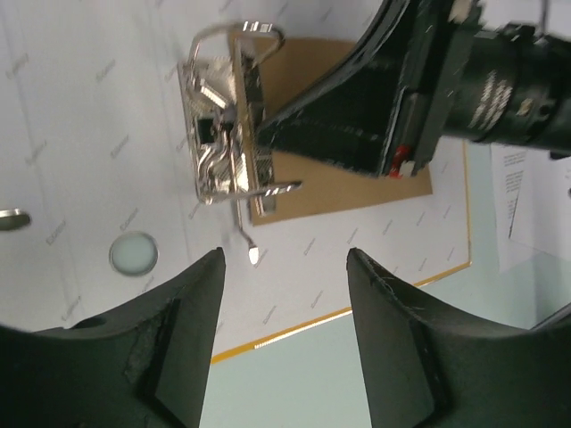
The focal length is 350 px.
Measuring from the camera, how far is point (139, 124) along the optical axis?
0.21 metres

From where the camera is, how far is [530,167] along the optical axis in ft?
1.32

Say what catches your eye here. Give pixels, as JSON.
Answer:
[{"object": "brown card panel", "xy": [357, 178]}]

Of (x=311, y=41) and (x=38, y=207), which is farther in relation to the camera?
(x=311, y=41)

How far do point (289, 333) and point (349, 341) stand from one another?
60 millimetres

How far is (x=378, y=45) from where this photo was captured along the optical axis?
0.17m

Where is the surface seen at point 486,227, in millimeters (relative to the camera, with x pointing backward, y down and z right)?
(-370, 12, 212)

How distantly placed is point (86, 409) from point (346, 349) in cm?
26.2

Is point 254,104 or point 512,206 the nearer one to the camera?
point 254,104

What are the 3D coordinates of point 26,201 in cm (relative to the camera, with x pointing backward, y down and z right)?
(-18.4, -0.8, -14.0)

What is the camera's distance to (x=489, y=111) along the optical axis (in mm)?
179

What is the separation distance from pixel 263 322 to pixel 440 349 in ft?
0.67

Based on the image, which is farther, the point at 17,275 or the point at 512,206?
the point at 512,206

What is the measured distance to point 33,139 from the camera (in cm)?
18.4

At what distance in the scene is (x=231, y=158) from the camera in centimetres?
23.0

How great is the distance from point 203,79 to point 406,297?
7.43 inches

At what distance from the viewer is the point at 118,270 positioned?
0.681 feet

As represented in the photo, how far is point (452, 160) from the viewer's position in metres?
0.34
